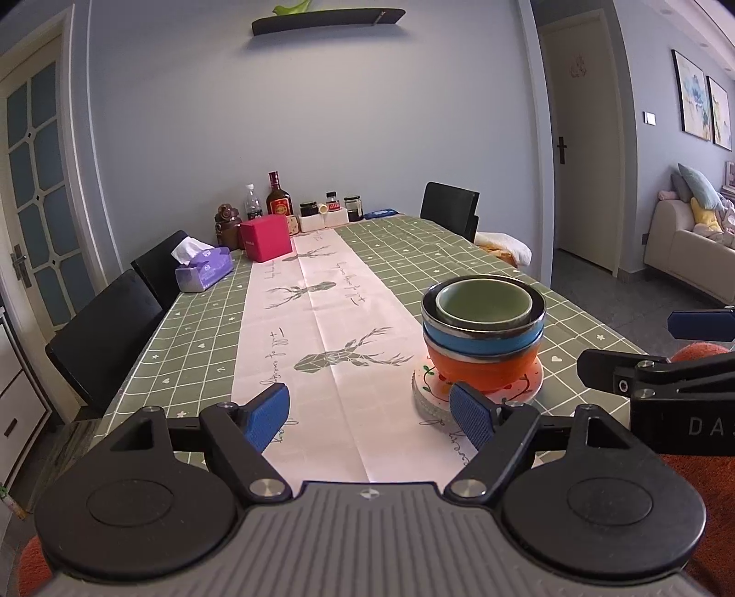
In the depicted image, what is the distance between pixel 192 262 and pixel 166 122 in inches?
29.89

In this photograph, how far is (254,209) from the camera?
126.8 cm

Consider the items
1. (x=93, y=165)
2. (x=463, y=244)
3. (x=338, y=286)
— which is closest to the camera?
(x=338, y=286)

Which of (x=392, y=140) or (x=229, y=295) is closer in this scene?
(x=229, y=295)

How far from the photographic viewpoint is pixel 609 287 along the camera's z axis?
6.790 feet

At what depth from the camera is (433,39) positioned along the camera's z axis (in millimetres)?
1171

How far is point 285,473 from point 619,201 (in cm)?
278.9

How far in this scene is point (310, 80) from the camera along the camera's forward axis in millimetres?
1153

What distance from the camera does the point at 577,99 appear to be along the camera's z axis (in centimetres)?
206.7

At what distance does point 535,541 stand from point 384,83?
153.3cm

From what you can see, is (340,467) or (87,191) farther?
(87,191)

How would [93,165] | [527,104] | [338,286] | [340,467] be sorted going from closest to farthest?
[340,467] → [338,286] → [93,165] → [527,104]

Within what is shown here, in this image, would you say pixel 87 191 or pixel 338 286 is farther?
pixel 87 191

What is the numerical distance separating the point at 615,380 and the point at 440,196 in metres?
1.117

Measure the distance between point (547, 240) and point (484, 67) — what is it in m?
0.980

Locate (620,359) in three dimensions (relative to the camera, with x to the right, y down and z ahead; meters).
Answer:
(0.108, 0.023, 0.117)

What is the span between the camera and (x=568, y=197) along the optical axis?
2.577 meters

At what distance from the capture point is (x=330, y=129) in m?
1.258

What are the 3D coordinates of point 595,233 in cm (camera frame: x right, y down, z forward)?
(189.8, -61.1, 236.3)

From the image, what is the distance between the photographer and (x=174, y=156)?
113.7 cm

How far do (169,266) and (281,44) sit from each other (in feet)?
3.240

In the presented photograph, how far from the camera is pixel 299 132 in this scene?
123.3 centimetres

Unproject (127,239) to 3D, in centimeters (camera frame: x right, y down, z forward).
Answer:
(-105.4, -29.2, 121.0)
